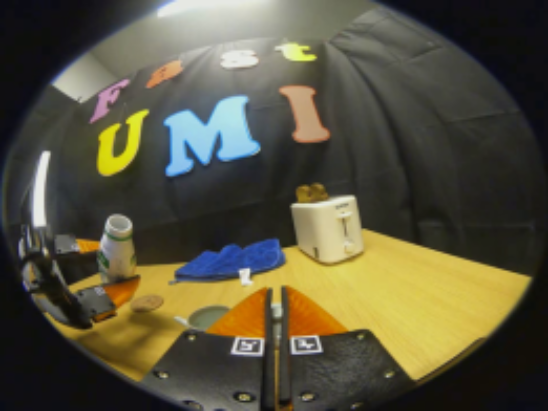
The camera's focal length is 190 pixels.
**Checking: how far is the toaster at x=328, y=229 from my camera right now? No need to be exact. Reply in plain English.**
40 cm or so.

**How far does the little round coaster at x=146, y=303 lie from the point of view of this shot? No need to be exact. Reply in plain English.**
27 cm.

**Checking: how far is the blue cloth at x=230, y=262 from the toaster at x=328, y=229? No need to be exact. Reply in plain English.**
Estimated: 26 cm.

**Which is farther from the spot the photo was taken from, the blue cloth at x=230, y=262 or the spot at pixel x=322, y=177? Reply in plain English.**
The spot at pixel x=322, y=177 is farther.

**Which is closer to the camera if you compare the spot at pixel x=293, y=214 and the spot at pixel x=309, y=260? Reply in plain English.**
The spot at pixel x=309, y=260 is closest.

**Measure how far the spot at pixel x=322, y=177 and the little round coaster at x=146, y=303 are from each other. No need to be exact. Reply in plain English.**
I'd say 73 cm.

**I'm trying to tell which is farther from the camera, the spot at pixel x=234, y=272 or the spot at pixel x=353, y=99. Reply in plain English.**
The more distant is the spot at pixel x=353, y=99.

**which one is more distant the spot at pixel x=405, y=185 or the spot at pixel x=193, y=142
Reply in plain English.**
The spot at pixel x=193, y=142.

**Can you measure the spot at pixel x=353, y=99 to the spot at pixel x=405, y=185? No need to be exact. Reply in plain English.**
Estimated: 54 cm.

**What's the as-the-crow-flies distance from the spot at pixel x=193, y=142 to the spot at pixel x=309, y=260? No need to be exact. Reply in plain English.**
Somewhere around 66 cm.

